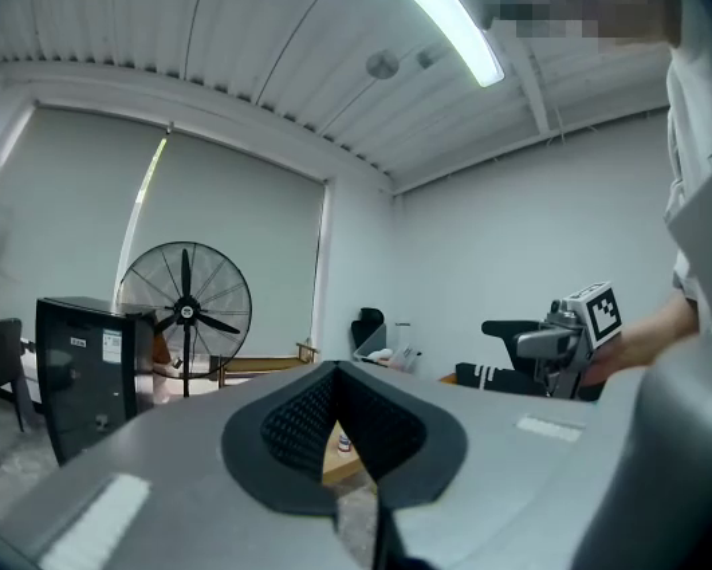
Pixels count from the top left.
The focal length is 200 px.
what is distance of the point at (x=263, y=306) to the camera 174 cm
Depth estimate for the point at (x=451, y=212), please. 219 cm
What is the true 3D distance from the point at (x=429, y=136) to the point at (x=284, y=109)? 153 cm
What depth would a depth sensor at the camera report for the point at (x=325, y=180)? 219 cm
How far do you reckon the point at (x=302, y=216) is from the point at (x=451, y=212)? 172 cm
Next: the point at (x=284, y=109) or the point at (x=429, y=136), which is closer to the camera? the point at (x=284, y=109)
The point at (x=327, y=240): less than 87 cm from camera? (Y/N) N
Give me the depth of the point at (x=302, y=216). 202 cm
